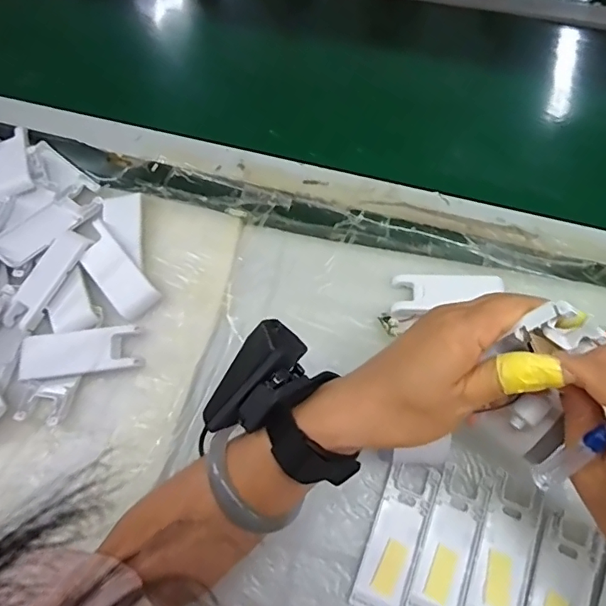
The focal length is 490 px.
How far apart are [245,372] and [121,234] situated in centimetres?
27.3

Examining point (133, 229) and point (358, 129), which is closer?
point (133, 229)

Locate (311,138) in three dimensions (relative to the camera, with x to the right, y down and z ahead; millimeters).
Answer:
(25, -460, 1337)

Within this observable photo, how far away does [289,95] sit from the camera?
1259mm

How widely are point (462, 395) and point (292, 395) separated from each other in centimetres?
9.6

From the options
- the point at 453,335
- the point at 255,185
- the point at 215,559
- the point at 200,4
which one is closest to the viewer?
the point at 453,335

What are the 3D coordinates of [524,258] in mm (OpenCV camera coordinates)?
(215, -44, 460)

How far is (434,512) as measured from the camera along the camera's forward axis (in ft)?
1.315

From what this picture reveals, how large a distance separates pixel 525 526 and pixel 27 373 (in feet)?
1.407

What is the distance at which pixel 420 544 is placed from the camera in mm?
393

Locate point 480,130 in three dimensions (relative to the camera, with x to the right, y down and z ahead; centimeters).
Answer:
(44.9, -43.7, 117.8)

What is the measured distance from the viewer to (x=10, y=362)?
466mm

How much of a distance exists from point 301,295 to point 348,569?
22.7cm

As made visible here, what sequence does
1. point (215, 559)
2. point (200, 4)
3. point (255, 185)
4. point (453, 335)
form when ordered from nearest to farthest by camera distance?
1. point (453, 335)
2. point (215, 559)
3. point (255, 185)
4. point (200, 4)

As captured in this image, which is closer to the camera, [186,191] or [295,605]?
[295,605]

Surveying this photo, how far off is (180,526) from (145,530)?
0.071 ft

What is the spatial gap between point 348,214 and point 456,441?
241 millimetres

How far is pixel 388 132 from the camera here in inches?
49.39

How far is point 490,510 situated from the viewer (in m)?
0.393

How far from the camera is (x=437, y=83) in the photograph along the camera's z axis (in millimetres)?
1127

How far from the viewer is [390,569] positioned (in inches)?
15.25

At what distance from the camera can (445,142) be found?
48.25 inches

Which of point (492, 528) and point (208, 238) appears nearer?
point (492, 528)
